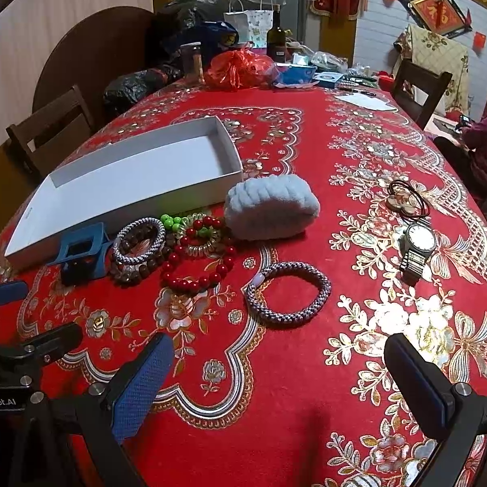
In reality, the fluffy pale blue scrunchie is 56 mm wide.
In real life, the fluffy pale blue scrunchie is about 81 mm long.
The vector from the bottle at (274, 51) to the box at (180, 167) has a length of 828 mm.
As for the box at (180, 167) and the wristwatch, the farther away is the box.
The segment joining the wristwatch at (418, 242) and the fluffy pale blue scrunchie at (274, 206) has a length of 143 mm.
